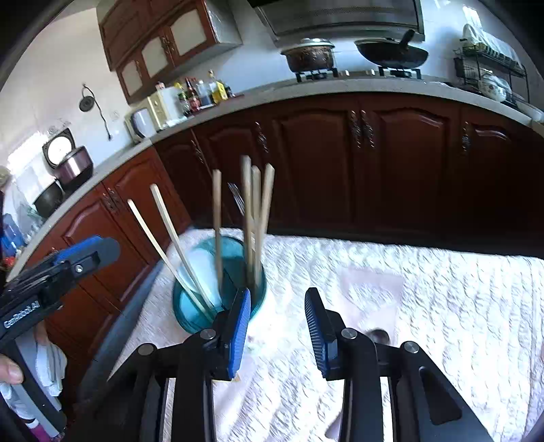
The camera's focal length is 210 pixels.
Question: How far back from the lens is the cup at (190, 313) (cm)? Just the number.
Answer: 24.1

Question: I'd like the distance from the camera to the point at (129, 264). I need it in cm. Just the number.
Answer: 105.7

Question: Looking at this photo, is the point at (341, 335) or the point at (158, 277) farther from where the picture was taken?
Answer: point at (158, 277)

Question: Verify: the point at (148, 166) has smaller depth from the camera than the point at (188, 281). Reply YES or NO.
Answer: NO

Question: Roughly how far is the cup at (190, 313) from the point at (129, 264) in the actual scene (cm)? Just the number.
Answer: 113.2

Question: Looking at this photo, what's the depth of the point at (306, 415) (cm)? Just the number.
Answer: 19.1

